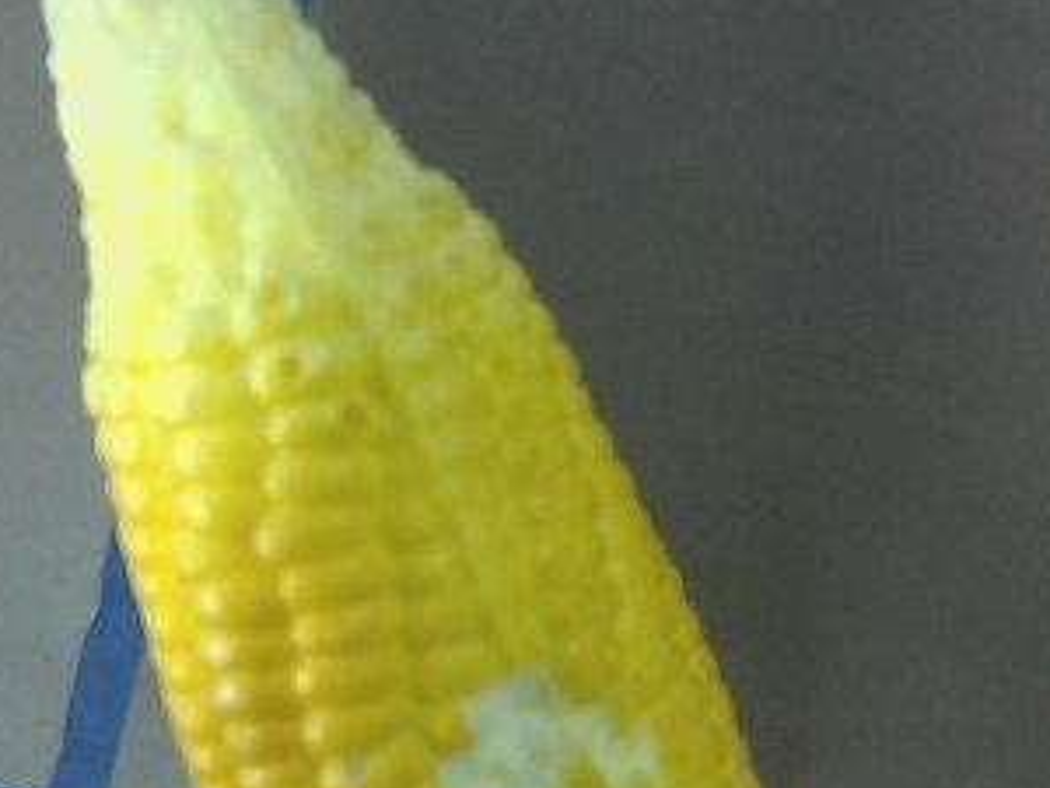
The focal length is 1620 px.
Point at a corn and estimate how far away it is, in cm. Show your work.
Position in the image: (449, 709)
Edges: (177, 731), (644, 525)
Size in the image = sqrt((644 - 177)^2 + (731 - 525)^2) = 510 px
True size: about 4.0 cm
Depth = focal length * true size / size in the image = 1620 * 4.0 / 510 = 12.7 cm
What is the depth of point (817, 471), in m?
0.276
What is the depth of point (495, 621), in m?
0.120
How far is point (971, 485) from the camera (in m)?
0.277
